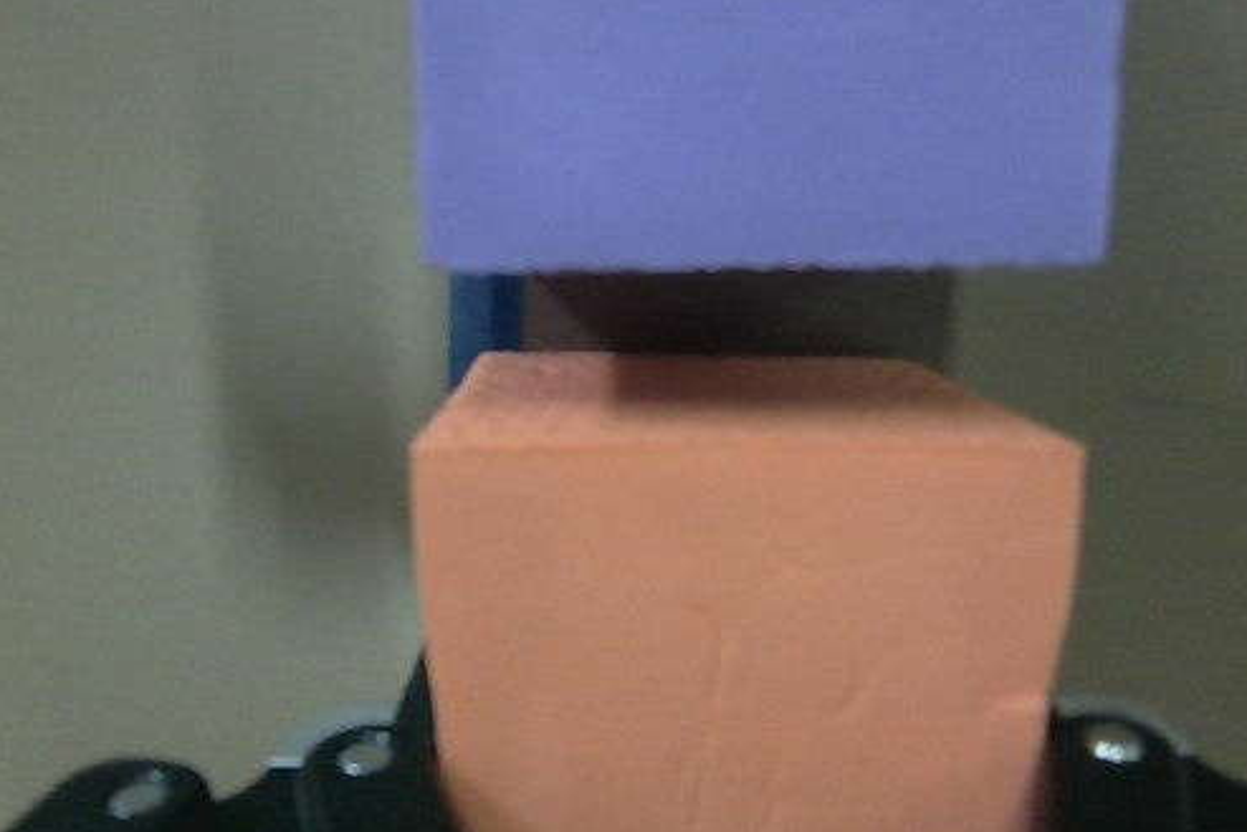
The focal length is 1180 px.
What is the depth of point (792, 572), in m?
0.11
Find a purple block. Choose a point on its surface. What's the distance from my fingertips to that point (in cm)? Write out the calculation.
Where the fingertips would meet: pixel (705, 640), depth ~ 15.9 cm
Purple block: pixel (765, 8), depth ~ 9.8 cm
Ahead = object depth - fingertip depth = 9.8 - 15.9 = -6.1 cm
Right of the fingertips ~ 0.1 cm
Down from the fingertips ~ -6.7 cm
Straight-line distance = sqrt(ahead**2 + right**2 + down**2) = sqrt((-6.1)**2 + 0.1**2 + (-6.7)**2) = 9.1 cm
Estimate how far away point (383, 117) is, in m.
0.16
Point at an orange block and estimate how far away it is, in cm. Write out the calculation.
Pixel: (747, 603)
Opposite edges: (431, 658), (1056, 658)
Apparent span = 1056 - 431 = 625 px
True span ~ 5.7 cm
Distance from the camera = focal length * true span / apparent span = 1180 * 5.7 / 625 = 10.8 cm
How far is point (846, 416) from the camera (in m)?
0.12
